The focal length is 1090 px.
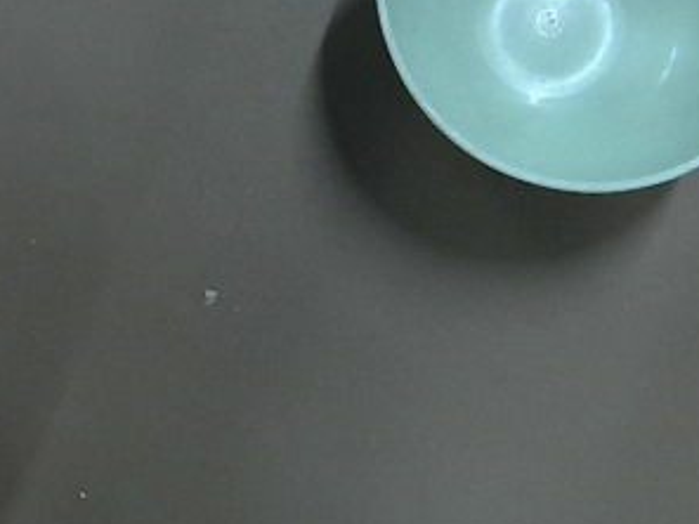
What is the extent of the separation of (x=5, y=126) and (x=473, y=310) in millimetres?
180

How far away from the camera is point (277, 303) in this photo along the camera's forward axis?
15.23 inches

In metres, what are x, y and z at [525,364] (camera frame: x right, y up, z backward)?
(0.062, -0.036, -0.390)

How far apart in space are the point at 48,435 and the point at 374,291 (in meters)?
0.126

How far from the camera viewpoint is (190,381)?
0.384 m

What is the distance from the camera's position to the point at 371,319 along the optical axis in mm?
388

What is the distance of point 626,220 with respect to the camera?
39.5cm

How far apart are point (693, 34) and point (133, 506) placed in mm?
252

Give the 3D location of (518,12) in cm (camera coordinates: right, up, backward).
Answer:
(5.9, 8.8, -38.7)

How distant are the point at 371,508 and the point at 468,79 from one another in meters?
0.153

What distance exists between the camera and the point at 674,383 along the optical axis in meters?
0.393

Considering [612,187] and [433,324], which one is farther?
[433,324]

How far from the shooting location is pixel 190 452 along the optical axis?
38.3cm

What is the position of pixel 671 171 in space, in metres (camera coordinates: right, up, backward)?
(0.098, 0.028, -0.338)

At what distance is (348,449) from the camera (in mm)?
385

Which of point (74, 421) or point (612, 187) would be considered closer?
point (612, 187)

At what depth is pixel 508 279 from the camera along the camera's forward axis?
1.285 ft

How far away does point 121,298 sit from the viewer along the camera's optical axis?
38.4 centimetres

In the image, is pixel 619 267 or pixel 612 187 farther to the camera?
pixel 619 267

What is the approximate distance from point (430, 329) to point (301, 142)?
8.1 cm

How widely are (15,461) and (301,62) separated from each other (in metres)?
0.174
